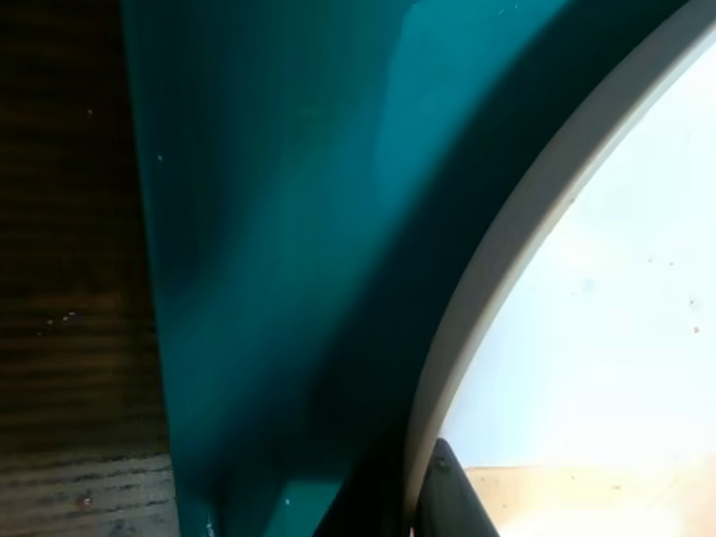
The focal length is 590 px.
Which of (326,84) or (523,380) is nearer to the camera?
(326,84)

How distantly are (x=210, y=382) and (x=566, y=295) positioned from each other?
0.056 meters

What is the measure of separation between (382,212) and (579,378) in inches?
2.01

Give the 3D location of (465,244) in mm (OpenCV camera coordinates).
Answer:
(16, -3, 85)

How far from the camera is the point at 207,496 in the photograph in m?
0.094

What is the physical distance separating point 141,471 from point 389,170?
5.6 centimetres

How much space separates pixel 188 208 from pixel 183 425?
3.3 cm

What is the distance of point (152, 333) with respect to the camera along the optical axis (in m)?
0.079

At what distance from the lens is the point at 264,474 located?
0.311 ft

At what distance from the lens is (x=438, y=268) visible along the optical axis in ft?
0.280

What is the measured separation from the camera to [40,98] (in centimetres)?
6.3

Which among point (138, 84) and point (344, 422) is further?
point (344, 422)

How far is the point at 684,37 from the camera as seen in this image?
0.074 metres

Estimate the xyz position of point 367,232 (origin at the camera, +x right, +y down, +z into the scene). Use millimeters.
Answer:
(1, -5, 80)

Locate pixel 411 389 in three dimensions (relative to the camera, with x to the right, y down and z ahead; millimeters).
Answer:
(9, 19, 94)

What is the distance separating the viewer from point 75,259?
72mm

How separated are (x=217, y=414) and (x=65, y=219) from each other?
3.5 cm

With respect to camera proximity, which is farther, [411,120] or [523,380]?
[523,380]

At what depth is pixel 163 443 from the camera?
8.7 cm

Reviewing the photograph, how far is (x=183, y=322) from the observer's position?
0.257 feet
